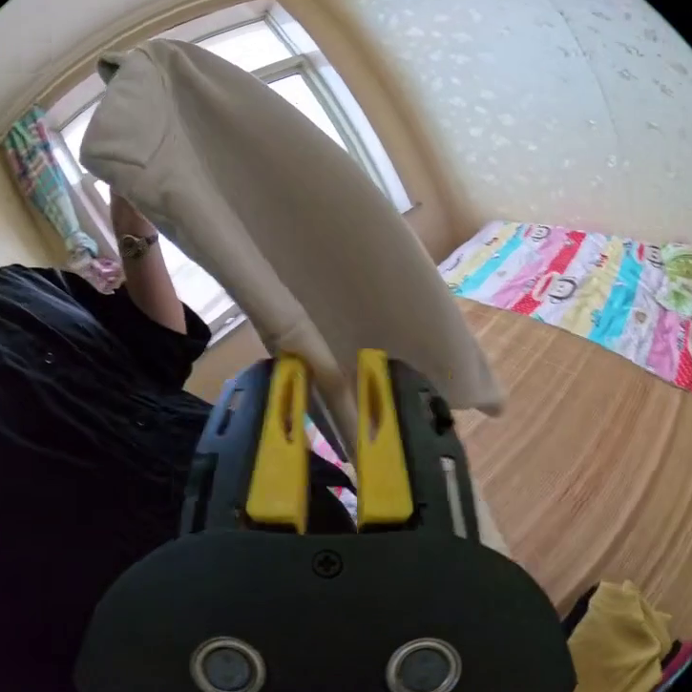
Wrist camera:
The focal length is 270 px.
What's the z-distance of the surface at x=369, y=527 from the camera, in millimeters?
From the lens, the surface at x=369, y=527 is about 56 mm away.

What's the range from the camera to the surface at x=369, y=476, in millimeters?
The z-distance from the camera to the surface at x=369, y=476 is 66 mm.

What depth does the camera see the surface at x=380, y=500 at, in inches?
The estimated depth of the surface at x=380, y=500 from the camera is 2.4 in.

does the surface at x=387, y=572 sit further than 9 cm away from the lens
No.

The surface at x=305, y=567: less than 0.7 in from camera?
No.

